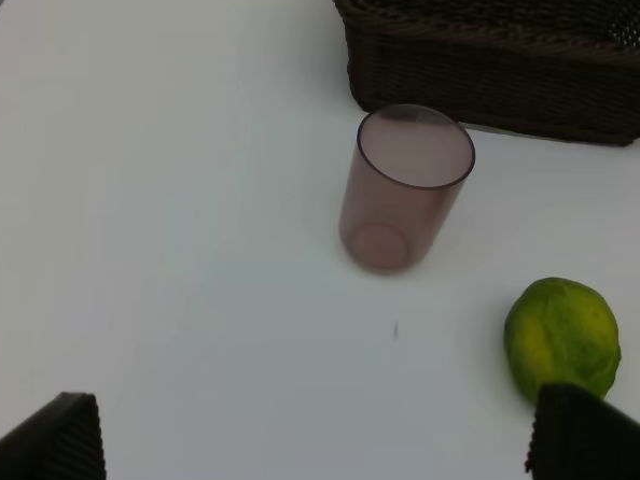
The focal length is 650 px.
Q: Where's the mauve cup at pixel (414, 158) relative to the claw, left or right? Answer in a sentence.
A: The answer is right.
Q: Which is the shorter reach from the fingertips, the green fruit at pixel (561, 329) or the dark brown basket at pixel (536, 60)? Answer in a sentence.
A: Pretty sure it's the green fruit.
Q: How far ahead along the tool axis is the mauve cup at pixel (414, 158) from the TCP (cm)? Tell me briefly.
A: 29 cm.
